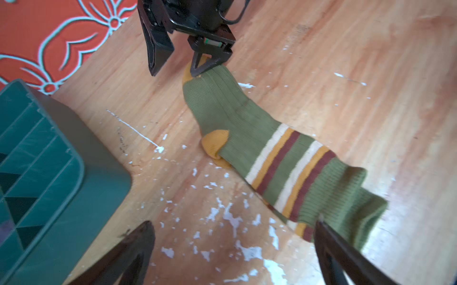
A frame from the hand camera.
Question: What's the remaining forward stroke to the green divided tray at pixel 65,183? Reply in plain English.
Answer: The green divided tray at pixel 65,183 lies ahead of the gripper tips, along the gripper axis, by 11.1 cm.

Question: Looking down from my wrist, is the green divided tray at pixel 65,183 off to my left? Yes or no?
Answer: Yes.

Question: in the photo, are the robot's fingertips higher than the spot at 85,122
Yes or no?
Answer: No.

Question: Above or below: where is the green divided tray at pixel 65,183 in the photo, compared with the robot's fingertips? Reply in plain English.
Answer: The green divided tray at pixel 65,183 appears above the robot's fingertips in the photo.

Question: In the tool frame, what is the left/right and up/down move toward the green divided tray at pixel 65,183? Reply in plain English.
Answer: The alignment correction needed for the green divided tray at pixel 65,183 in the tool frame is 22.6 cm left and 6.3 cm down.

